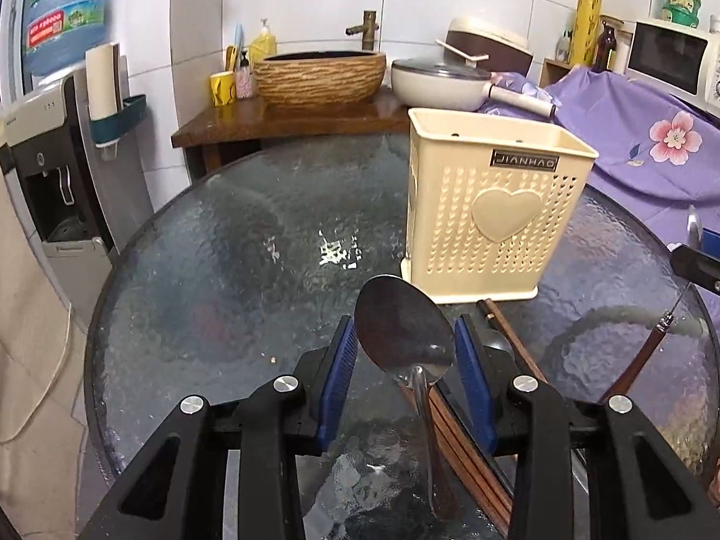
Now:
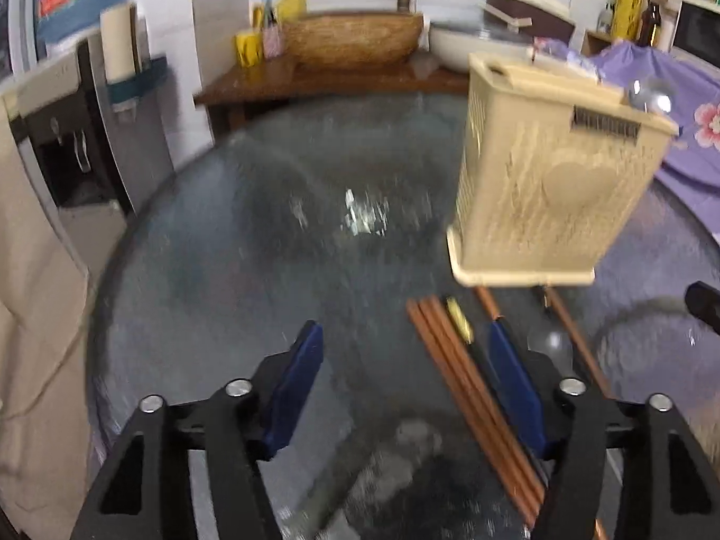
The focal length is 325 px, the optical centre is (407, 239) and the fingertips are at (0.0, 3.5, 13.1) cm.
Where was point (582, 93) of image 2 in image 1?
[505, 133]
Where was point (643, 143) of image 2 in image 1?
[563, 171]
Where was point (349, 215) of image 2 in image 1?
[317, 249]
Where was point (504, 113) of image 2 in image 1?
[433, 157]
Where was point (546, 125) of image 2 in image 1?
[470, 164]
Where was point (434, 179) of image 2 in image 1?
[394, 213]
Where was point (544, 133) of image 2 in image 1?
[468, 171]
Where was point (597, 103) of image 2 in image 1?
[515, 142]
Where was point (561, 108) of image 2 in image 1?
[482, 149]
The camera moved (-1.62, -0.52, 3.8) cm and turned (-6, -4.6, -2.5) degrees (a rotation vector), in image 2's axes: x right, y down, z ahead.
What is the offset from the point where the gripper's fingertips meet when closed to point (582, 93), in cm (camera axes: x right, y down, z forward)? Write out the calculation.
Match in image 1: (505, 133)
Lens distortion: too large to triangulate
Depth: about 20.4 cm
Right of the camera: about 13.4 cm
Down from the camera: about -11.2 cm
From the fingertips = (right, down, depth) - fingertips = (13.4, -11.2, 20.4) - (0.0, 3.5, 13.1) = (13.4, -14.7, 7.3) cm
Between the fingers? no
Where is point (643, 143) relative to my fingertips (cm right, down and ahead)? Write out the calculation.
Match in image 1: (563, 171)
Lens distortion: too large to triangulate
Depth: about 16.0 cm
Right of the camera: about 15.0 cm
Down from the camera: about -6.1 cm
From the fingertips = (right, down, depth) - fingertips = (15.0, -6.1, 16.0) - (0.0, 3.5, 13.1) = (15.0, -9.6, 2.9) cm
Between the fingers? no
